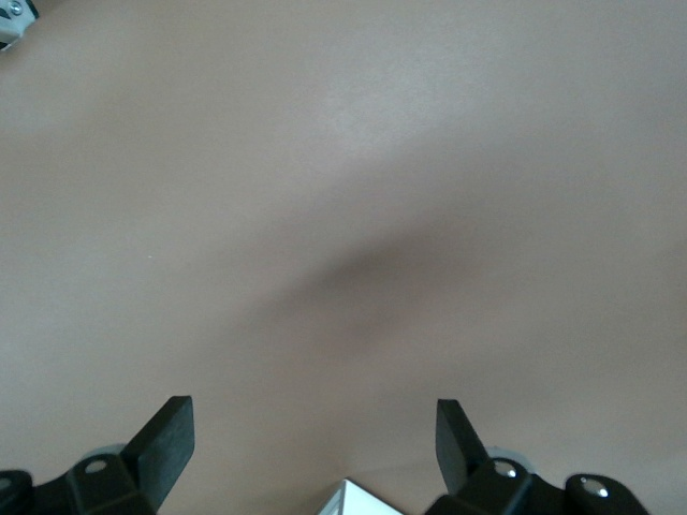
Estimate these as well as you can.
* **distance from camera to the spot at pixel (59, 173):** 415 millimeters
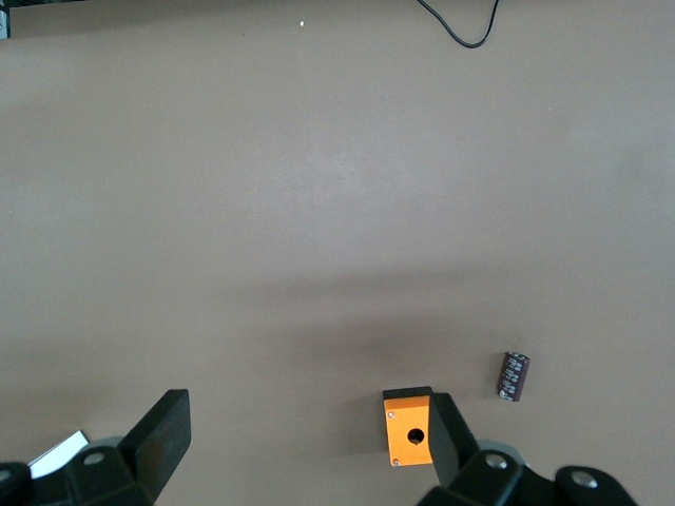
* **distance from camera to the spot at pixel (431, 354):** 578 millimeters
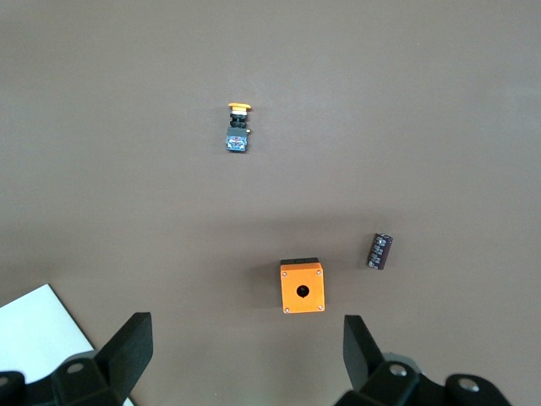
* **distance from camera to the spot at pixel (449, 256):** 610 millimeters
